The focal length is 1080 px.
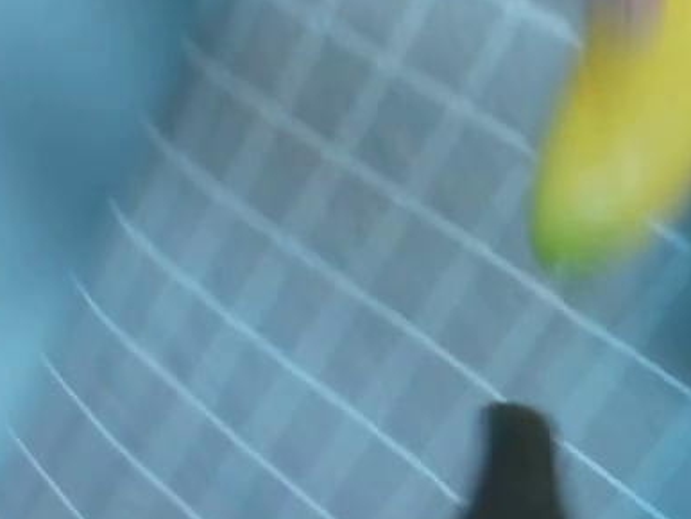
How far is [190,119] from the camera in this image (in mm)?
525

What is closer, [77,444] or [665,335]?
[665,335]

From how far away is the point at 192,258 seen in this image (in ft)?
1.750

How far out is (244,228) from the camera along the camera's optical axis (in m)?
0.514

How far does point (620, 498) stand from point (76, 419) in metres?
0.298

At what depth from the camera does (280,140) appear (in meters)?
0.499

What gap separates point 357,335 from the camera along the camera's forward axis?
1.596 ft

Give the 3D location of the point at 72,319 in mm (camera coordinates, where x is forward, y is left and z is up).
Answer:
(581, 142, -32)

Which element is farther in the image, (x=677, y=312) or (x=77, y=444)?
(x=77, y=444)

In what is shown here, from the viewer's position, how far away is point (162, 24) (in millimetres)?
526

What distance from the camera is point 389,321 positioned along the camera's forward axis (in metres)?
0.476

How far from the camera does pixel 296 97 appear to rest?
0.491 metres

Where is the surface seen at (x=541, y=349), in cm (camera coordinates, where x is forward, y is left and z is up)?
(43.8, -8.0, -3.7)

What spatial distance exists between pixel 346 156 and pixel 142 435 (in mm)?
190

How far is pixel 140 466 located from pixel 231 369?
0.081m

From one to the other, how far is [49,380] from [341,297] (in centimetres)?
19.3
